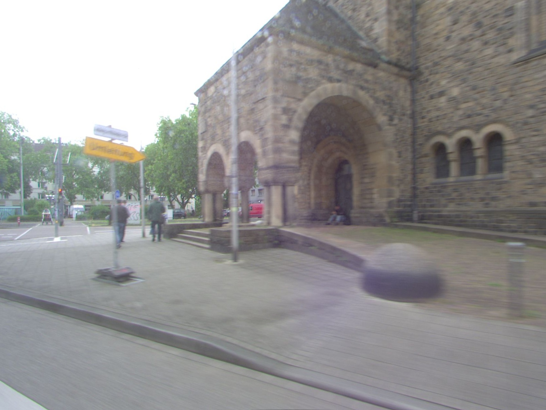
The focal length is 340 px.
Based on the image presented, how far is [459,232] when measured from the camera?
34.9 ft

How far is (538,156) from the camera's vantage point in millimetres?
10342

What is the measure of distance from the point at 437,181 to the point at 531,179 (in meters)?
3.37

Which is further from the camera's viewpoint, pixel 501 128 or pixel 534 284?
pixel 501 128

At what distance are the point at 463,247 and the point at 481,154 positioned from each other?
483 cm

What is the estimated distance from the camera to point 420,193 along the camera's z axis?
14.0m

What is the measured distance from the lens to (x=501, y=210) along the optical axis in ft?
36.8

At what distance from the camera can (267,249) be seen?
10.1 m

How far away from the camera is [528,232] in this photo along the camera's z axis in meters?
10.5

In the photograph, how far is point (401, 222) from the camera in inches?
536

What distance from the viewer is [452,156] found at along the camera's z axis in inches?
507

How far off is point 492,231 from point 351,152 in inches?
257

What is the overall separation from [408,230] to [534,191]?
4097mm

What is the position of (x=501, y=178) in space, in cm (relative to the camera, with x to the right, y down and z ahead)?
(797, -89, 1135)

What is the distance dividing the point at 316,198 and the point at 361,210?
3556mm

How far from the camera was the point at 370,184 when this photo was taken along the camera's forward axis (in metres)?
14.2

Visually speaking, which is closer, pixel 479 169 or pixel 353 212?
pixel 479 169

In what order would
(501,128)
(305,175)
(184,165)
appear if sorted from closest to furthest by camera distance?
(501,128) < (305,175) < (184,165)

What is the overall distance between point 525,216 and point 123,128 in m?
11.9

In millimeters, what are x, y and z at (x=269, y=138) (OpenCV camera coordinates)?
(-98, -2038, 10832)

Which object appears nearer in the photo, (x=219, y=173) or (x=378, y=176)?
(x=378, y=176)

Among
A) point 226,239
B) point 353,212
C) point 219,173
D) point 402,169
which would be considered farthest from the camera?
point 219,173

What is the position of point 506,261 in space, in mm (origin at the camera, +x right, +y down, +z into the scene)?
(4981, 1160, 6919)
